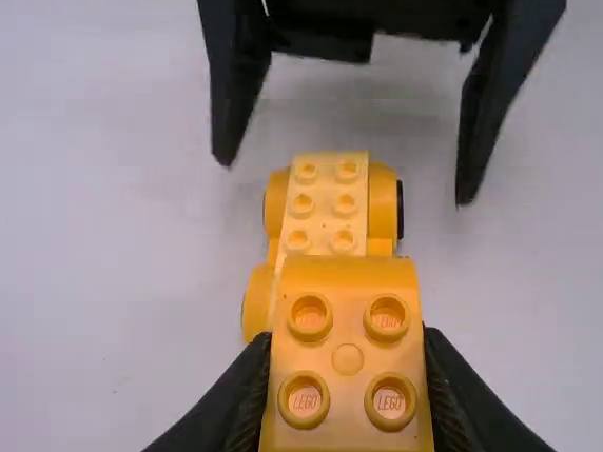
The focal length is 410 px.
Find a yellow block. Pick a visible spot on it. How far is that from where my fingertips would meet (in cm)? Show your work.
Where the fingertips would meet: at (348, 353), depth ≈ 9.5 cm
Yellow block: at (348, 373), depth ≈ 8.2 cm
Ahead = object depth − fingertip depth = 8.2 − 9.5 = -1.3 cm
Right of the fingertips ≈ 0.0 cm
Down from the fingertips ≈ -0.1 cm
Distance = √(ahead² + right² + down²) = √((-1.3)² + 0.0² + (-0.1)²) = 1.3 cm
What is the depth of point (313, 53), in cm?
20.5
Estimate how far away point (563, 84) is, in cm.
24.7
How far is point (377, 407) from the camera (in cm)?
7.9
